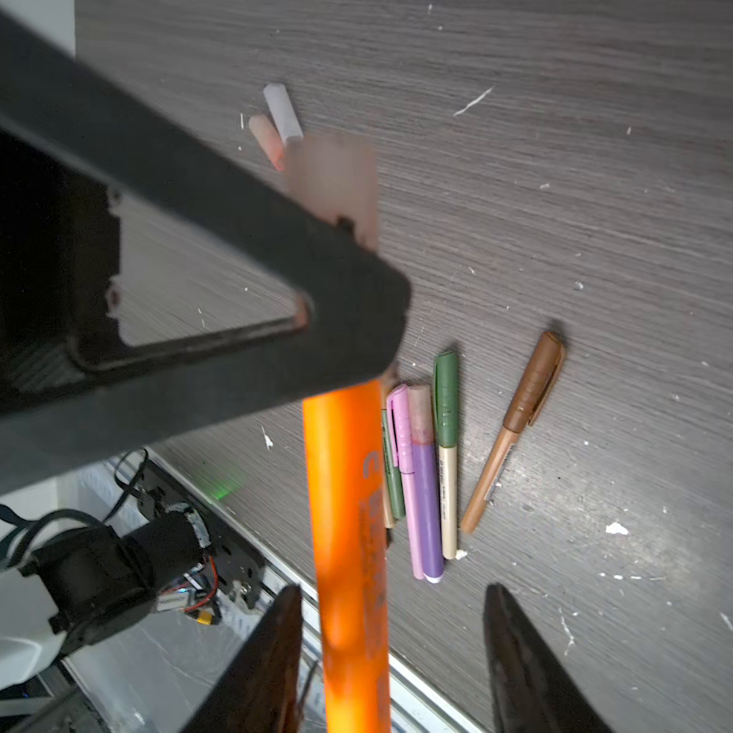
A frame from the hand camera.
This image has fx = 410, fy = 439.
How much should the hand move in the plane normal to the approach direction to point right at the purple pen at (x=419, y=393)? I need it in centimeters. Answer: Right by 0.9 centimeters and down by 4.9 centimeters.
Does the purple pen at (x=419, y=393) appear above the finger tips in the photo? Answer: Yes.
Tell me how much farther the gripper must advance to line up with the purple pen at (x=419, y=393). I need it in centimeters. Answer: 17.8 centimeters.
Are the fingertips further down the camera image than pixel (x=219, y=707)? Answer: No.
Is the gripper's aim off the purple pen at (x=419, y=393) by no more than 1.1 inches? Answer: no
